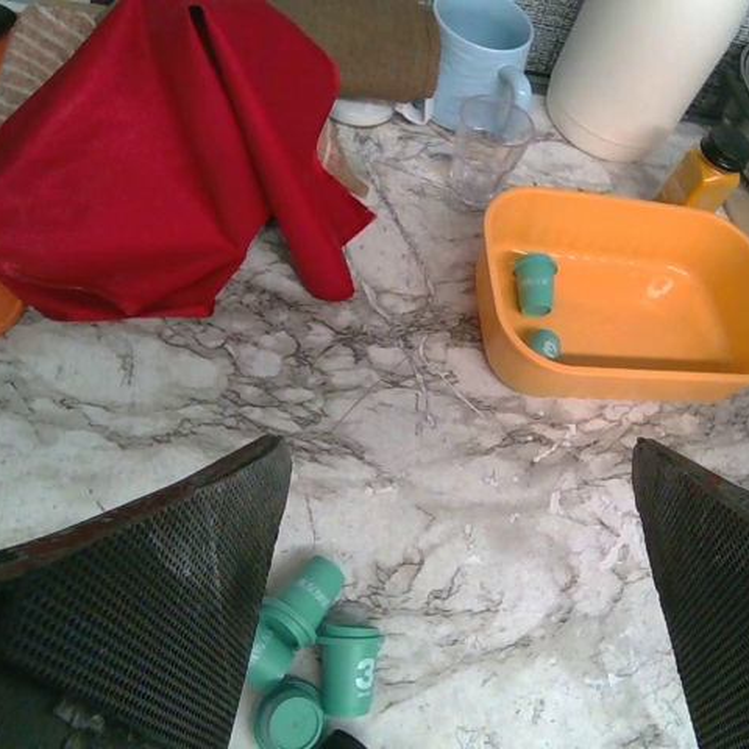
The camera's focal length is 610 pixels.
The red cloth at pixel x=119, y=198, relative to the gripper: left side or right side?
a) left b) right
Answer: a
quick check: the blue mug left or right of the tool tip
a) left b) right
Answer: b
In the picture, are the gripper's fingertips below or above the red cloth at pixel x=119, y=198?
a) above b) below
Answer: b
